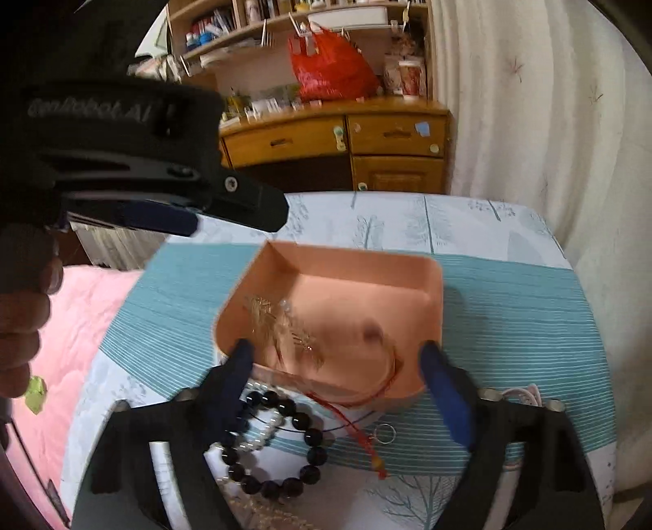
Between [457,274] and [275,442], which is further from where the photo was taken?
[457,274]

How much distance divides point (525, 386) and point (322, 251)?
245 millimetres

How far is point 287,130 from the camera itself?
2.715 feet

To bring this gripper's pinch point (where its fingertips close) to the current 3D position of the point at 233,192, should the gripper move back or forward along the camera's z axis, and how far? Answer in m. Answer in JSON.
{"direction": "back", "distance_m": 0.044}

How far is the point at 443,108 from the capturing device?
685mm

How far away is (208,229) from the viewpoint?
40.1cm

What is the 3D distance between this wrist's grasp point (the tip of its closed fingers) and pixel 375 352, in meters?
0.097

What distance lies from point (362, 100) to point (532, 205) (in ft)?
2.658

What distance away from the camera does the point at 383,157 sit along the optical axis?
0.843m

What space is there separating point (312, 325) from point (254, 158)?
934 mm

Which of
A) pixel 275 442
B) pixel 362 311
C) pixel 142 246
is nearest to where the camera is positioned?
pixel 275 442

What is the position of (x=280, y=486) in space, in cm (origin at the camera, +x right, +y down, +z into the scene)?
(-3.9, 14.9, 13.4)

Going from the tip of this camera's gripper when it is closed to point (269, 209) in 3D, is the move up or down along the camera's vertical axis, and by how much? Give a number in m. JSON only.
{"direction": "up", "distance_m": 0.066}

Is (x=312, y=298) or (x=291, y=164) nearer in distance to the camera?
(x=312, y=298)

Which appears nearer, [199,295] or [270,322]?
[270,322]

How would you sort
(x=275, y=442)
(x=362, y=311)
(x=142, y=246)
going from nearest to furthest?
(x=275, y=442) → (x=362, y=311) → (x=142, y=246)

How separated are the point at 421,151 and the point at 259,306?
0.833 m

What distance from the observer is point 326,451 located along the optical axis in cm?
15.9

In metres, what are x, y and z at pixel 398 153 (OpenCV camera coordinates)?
(0.236, -0.459, 0.820)

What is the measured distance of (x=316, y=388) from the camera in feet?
0.567

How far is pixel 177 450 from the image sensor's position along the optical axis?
0.047m

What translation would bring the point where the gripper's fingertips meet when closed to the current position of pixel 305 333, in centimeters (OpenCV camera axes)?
(-2.8, 1.5, 10.9)

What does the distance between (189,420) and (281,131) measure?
99.3 centimetres

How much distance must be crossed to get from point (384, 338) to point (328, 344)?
0.167ft

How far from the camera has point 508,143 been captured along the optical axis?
406 mm

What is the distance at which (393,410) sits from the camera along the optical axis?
17.7 cm

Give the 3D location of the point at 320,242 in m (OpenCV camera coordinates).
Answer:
(-0.017, -0.049, 0.332)
